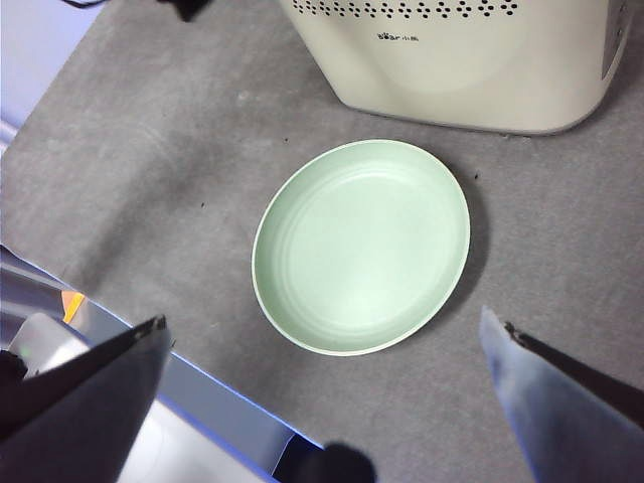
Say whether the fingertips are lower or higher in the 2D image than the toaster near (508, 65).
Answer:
Lower
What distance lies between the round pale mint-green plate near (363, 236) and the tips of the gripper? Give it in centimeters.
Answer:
27.4 centimeters
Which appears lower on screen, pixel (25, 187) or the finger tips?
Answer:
The finger tips
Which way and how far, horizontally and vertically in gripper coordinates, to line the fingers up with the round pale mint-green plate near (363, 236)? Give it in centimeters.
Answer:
Right by 3.1 centimeters / down by 7.1 centimeters
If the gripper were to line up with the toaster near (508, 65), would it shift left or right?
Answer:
Right
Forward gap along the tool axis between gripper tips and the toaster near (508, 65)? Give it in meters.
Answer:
0.209 meters
